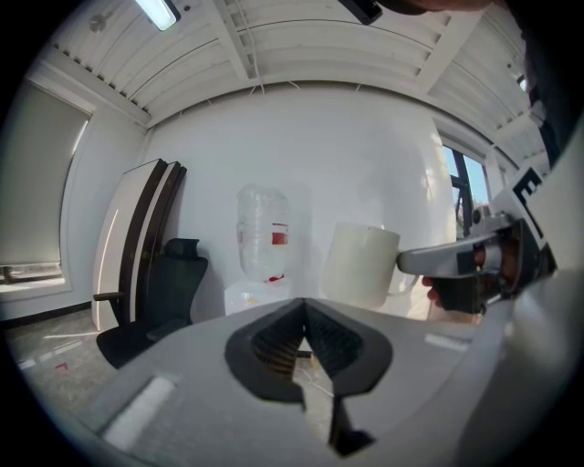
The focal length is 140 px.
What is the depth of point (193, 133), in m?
1.18
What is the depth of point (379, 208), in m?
0.96
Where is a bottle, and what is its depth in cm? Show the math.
Pixel: (262, 208)
Endpoints: (262, 187), (262, 281)
Size in pixels = 281 − 187 = 94 px
True size ≈ 43.4 cm
Distance from the camera = focal length × true size / size in pixels = 140 × 43.4 / 94 = 64.6 cm
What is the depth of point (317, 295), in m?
0.96
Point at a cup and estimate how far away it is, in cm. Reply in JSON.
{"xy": [359, 266], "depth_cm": 12.4}
